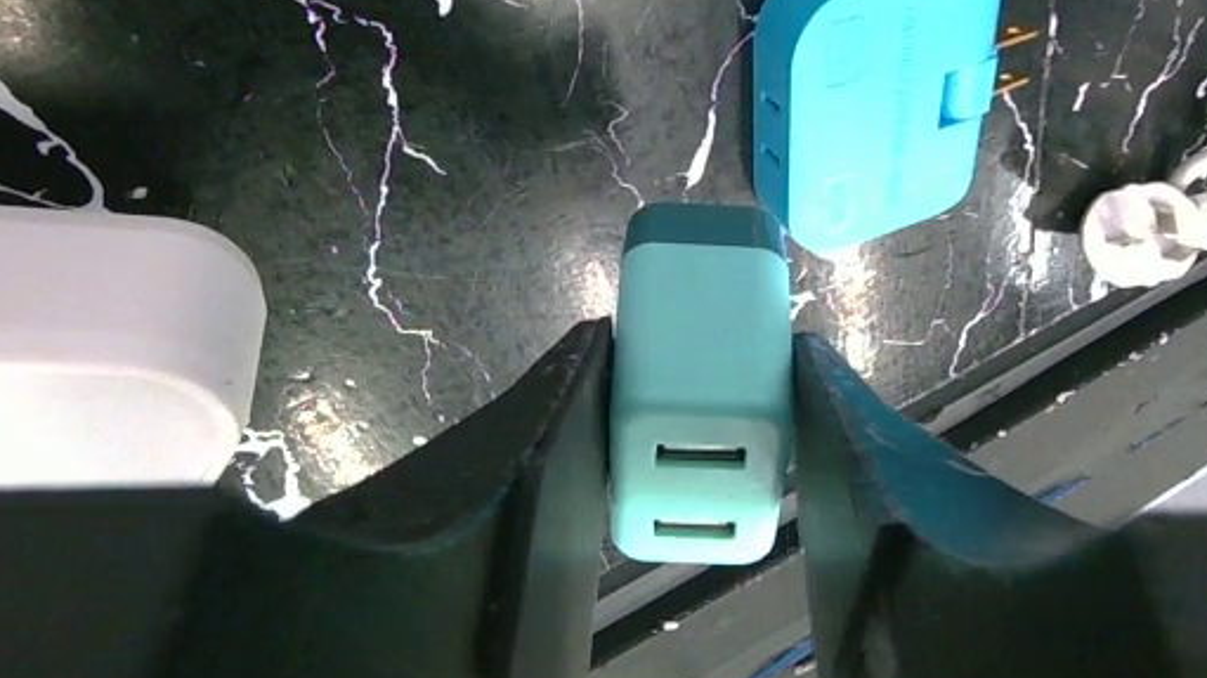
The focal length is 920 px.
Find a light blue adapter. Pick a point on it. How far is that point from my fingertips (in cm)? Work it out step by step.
Where the fingertips would meet: at (704, 343), depth ≈ 14.9 cm
Light blue adapter: at (700, 405), depth ≈ 12.8 cm
Ahead = object depth - fingertip depth = 12.8 - 14.9 = -2.1 cm
Right of the fingertips ≈ 0.0 cm
Down from the fingertips ≈ 0.6 cm
Straight-line distance = √(ahead² + right² + down²) = √((-2.1)² + 0.0² + 0.6²) = 2.2 cm
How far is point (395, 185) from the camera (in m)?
0.173
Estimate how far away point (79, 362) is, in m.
0.113
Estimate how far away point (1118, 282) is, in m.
0.278
